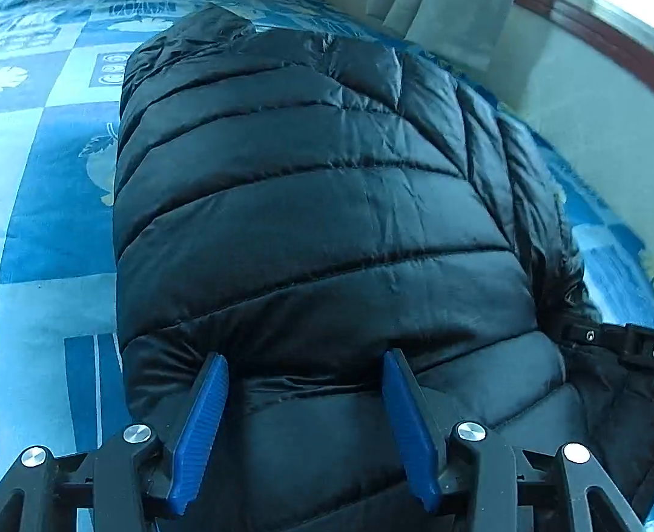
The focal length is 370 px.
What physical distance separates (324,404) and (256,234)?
59 mm

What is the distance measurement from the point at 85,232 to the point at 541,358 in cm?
26.8

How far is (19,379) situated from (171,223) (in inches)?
4.81

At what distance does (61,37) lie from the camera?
0.404 metres

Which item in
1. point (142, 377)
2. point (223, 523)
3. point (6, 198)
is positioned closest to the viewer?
point (223, 523)

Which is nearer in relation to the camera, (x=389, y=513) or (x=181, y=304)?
(x=389, y=513)

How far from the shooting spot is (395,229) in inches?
5.21

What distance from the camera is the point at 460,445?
2.72 inches

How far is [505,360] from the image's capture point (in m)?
0.132

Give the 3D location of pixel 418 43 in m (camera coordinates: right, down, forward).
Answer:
(0.226, -0.537, 0.756)

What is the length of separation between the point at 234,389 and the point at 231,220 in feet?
0.185

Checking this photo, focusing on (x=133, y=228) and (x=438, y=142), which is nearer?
(x=133, y=228)

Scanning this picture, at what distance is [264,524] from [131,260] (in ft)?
0.329

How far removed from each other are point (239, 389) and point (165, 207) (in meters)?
0.071

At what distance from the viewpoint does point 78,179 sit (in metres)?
0.230

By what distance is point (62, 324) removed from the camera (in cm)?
16.0

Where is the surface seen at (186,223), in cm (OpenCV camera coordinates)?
(-4.9, -1.5, 12.2)

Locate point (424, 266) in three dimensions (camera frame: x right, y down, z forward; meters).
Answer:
(0.036, 0.000, 0.132)

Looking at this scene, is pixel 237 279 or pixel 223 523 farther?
pixel 237 279

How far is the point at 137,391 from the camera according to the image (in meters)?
0.107

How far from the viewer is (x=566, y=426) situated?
0.418ft

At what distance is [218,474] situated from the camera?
9.3 centimetres

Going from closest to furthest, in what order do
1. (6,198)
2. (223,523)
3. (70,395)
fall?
(223,523) → (70,395) → (6,198)
